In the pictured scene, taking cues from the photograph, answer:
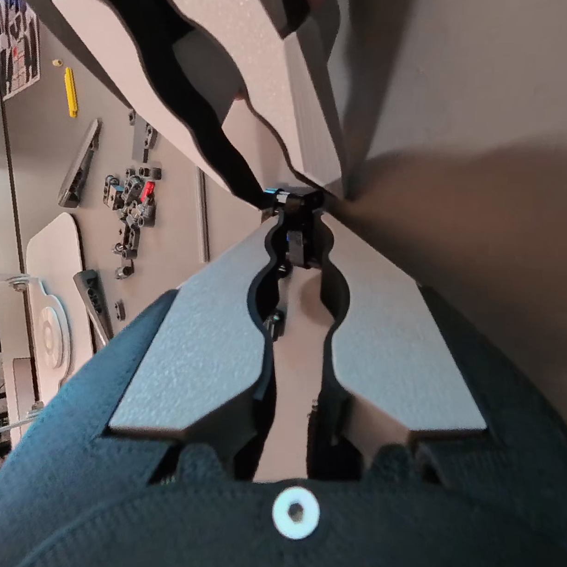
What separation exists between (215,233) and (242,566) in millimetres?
174

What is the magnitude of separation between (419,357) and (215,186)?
159 mm

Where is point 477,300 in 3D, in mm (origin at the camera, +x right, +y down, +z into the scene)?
(63, 5, 118)

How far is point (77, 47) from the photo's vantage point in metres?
0.13

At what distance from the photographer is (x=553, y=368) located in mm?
106

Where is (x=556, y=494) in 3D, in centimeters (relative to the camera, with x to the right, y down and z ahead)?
(4.0, 3.1, 5.6)

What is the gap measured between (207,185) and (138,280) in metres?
0.10

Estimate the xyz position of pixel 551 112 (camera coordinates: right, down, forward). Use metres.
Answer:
(0.075, -0.048, 0.097)

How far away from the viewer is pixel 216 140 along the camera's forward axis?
0.478ft

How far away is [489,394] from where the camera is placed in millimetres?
69

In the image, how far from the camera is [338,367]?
75 millimetres

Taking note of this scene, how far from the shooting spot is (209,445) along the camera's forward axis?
0.07 m

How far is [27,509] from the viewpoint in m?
0.06

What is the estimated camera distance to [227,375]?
74 millimetres

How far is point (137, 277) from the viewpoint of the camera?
0.905 feet
